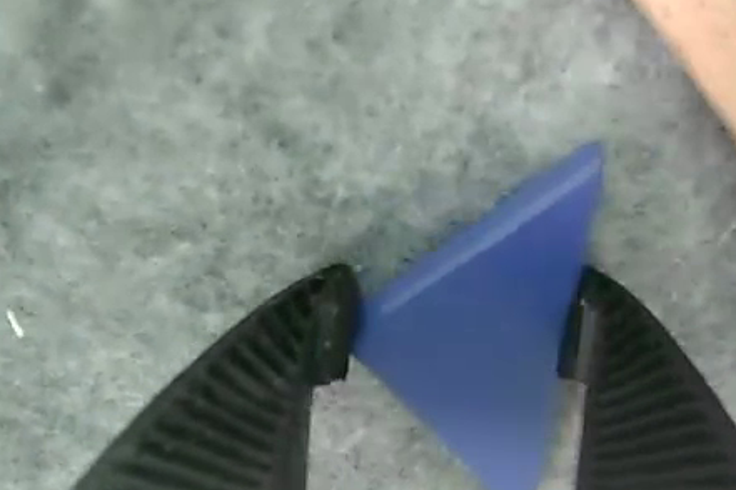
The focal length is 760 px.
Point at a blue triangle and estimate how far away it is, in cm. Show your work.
Position in the image: (461, 337)
Opposite edges: (378, 293), (561, 330)
Size in the image = √((561 - 378)² + (330 - 293)²) = 187 px
True size ≈ 2.8 cm
Depth = focal length × true size / size in the image = 760 × 2.8 / 187 = 11.4 cm
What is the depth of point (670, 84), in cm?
10.9
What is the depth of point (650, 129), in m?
0.112
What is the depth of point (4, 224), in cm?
11.9
